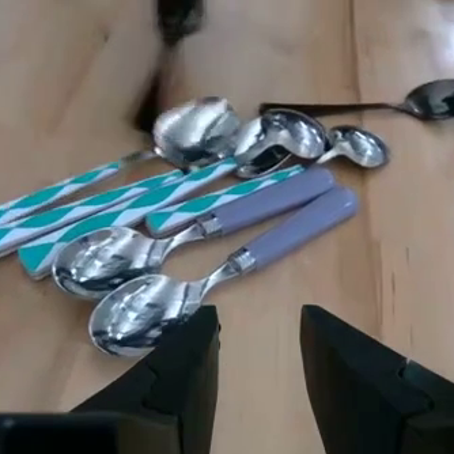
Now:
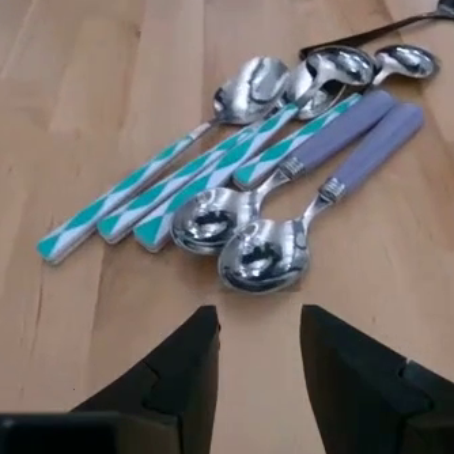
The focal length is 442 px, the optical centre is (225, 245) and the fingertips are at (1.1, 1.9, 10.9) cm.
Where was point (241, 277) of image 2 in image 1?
[106, 336]
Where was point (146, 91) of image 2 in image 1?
[90, 103]
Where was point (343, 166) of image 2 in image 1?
[261, 237]
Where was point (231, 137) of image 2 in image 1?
[158, 177]
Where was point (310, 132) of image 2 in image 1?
[240, 193]
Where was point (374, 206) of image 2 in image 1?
[280, 288]
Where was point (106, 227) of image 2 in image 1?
out of view
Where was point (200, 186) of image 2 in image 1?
[105, 222]
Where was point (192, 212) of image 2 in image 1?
[77, 253]
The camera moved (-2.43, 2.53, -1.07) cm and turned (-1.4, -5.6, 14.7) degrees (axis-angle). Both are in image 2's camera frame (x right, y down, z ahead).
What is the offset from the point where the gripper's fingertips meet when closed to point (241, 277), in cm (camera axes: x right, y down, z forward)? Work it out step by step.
In image 1: (106, 336)
Lens distortion: small
Corrected for the turn = (106, 336) rotated by (1.4, 5.6, -14.7) degrees = (176, 344)
Parallax in y = 344 - 277 = 67 px
Pixels from centre = 344 - 245 = 99 px
Depth = (focal length × move down - pixels from centre × move ahead) / parallax = (442 × 2.53 - 99 × (-1.07)) / 67 = (1118.26 - (-105.93)) / 67 = 1224.19 / 67 = 18.3 cm
Right of the camera = (x - centre x) × depth / focal length = (241 - 225) × 18.3 / 442 = 0.7 cm
Down from the camera = (y - centre y) × depth / focal length = (277 - 245) × 18.3 / 442 = 1.3 cm
From the fingertips = (right, down, depth) - fingertips = (0.7, 1.3, 18.3) - (1.1, 1.9, 10.9) = (-0.4, -0.6, 7.4) cm
Between the fingers? no
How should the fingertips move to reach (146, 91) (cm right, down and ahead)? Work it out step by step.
In image 1: (90, 103)
Lens distortion: small
Corrected for the turn = (90, 103) rotated by (1.4, 5.6, -14.7) degrees = (103, 128)
Parallax in x = 103 - 146 = -43 px
Pixels from centre = 103 - 225 = -122 px
Depth = (focal length × move right - pixels from centre × move ahead) / parallax = (442 × (-2.43) - (-122) × (-1.07)) / (-43) = (-1074.06 - 130.54) / (-43) = -1204.6 / (-43) = 28.0 cm
Right of the camera = (x - centre x) × depth / focal length = (146 - 225) × 28.0 / 442 = -5.0 cm
Down from the camera = (y - centre y) × depth / focal length = (91 - 245) × 28.0 / 442 = -9.8 cm
From the fingertips = (right, down, depth) - fingertips = (-5.0, -9.8, 28.0) - (1.1, 1.9, 10.9) = (-6.1, -11.7, 17.1) cm
Between the fingers? no
